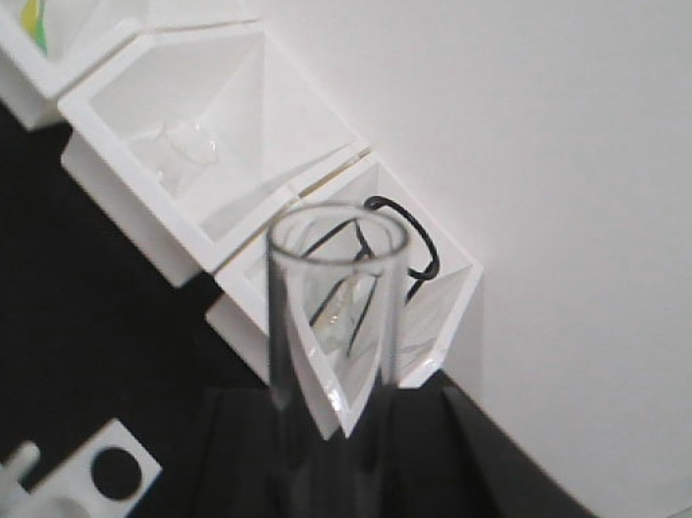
Is the surface at x=215, y=172 nearer to the camera than the surface at x=118, y=242, or the other way round? -> The surface at x=118, y=242
Can you tell if the surface at x=476, y=181 is more than 26 cm away from the camera? (Y/N) -> Y
Depth estimate for the surface at x=551, y=267, please. -> ~62.3 cm
Which is closest to the camera between the surface at x=137, y=256 and the surface at x=500, y=156? -> The surface at x=137, y=256
